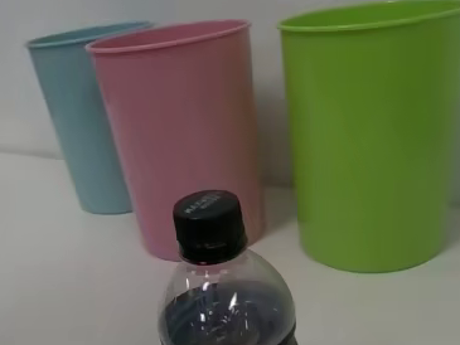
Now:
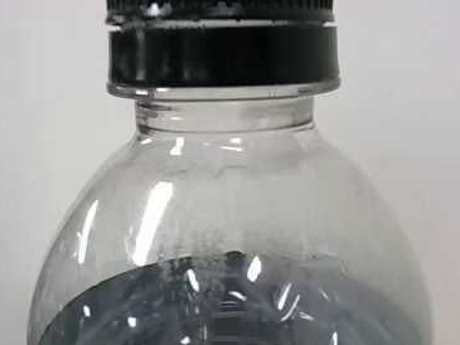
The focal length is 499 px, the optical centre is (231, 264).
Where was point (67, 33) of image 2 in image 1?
out of view
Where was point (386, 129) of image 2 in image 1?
out of view
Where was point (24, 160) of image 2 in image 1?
out of view
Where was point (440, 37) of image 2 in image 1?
out of view
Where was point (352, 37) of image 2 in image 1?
out of view
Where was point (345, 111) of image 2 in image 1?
out of view
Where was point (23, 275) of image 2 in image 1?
out of view
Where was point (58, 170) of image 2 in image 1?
out of view
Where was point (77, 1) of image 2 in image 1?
out of view
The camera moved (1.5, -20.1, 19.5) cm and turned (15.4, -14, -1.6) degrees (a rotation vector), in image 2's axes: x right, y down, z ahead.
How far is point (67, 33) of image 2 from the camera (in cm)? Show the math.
In image 1: out of view, so can't triangulate
Depth ≈ 66.0 cm
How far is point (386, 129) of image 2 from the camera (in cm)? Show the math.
In image 1: out of view, so can't triangulate
Depth ≈ 38.8 cm
